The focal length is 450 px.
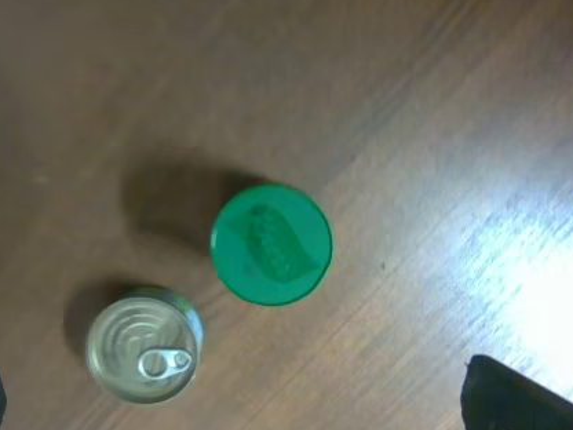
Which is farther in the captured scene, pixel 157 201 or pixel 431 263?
pixel 431 263

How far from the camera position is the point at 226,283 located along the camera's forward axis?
239 millimetres

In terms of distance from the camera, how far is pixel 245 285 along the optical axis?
0.788ft

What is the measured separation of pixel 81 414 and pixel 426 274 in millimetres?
278

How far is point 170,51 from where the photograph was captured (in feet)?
0.994

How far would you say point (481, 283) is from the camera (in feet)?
1.121

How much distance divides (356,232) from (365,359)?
0.313 feet

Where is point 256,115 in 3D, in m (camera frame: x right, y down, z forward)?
(-0.021, -0.070, 0.313)

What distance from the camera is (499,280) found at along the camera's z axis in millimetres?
343

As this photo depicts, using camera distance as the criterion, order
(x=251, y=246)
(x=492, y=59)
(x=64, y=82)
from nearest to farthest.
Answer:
(x=251, y=246) < (x=64, y=82) < (x=492, y=59)

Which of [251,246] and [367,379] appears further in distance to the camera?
[367,379]

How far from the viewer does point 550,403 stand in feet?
0.252

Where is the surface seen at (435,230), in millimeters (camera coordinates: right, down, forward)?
(106, 11, 334)

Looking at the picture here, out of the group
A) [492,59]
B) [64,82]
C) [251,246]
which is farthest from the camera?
[492,59]

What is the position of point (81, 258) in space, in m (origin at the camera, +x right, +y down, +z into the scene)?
(-0.149, 0.032, 0.311)

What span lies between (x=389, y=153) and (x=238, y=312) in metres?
0.156

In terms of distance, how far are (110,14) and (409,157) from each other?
0.759 ft

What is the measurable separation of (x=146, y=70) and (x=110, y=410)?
25.2 cm

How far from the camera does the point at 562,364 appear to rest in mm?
354

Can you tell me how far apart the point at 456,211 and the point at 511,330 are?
9.9 cm

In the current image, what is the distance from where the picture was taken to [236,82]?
0.310 metres

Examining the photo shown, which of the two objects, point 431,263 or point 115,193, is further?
point 431,263

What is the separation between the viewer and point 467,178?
1.091 ft
